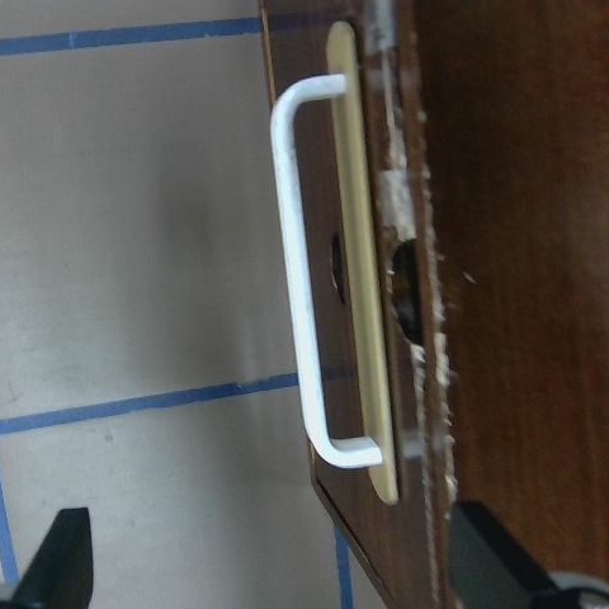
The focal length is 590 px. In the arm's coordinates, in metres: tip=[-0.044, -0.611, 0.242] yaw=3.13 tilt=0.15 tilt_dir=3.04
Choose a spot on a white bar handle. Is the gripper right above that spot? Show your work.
White bar handle: pixel (350, 453)
Going straight down, the gripper lands at: (187, 345)
Offset right in the image ≈ 0.058 m
Offset up in the image ≈ -0.021 m
Image right, in the arm's axes = (cos(yaw), sin(yaw)) = (cos(3.13), sin(3.13)) = (-1.000, 0.012)
Image up, in the arm's axes = (-sin(yaw), cos(yaw)) = (-0.012, -1.000)
Move = offset right × image right + offset up × image up = 0.058 × (-1.000, 0.012) + (-0.021) × (-0.012, -1.000) = (-0.058, 0.022) m
New position = tip + move = (-0.044, -0.611) + (-0.058, 0.022) = (-0.102, -0.589) m
Length of the move = √((-0.058)² + 0.022²) = 0.062 m
Lined up (within 0.02 m)? 0.062 ≥ 0.02, so no
